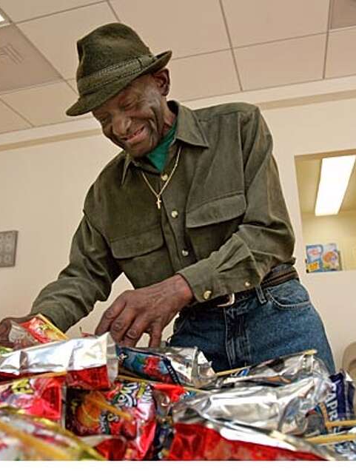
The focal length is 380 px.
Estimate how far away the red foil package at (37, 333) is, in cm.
43.5
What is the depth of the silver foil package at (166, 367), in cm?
38.7
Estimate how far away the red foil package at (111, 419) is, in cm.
29.9
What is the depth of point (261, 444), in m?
0.233
